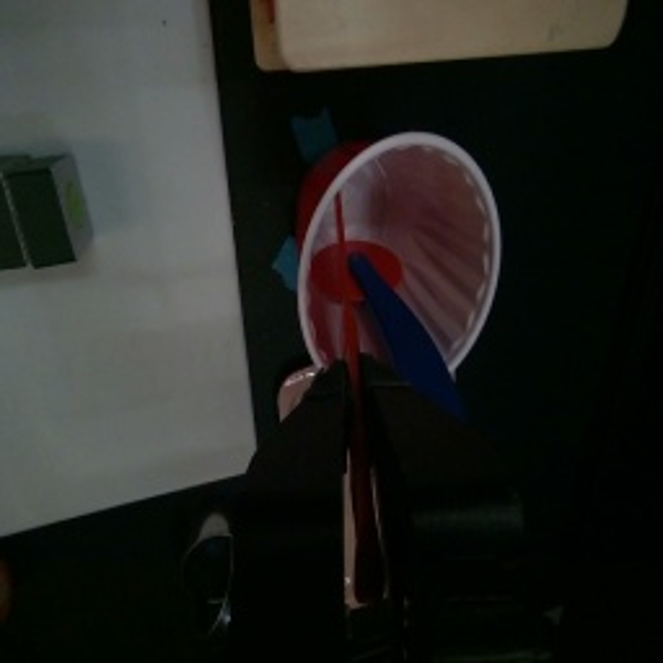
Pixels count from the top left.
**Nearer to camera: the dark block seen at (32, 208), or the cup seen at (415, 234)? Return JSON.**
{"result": "dark block"}

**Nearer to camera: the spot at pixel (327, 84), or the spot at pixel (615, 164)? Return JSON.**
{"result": "spot at pixel (327, 84)"}

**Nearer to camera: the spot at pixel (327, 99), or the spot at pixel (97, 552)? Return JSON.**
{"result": "spot at pixel (327, 99)"}

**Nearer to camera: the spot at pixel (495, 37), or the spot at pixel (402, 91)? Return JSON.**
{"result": "spot at pixel (495, 37)"}

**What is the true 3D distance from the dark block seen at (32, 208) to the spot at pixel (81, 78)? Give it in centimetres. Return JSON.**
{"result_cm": 6}

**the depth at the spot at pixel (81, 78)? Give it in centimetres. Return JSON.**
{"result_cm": 22}

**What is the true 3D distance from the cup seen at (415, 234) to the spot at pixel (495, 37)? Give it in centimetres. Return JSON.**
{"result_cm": 11}

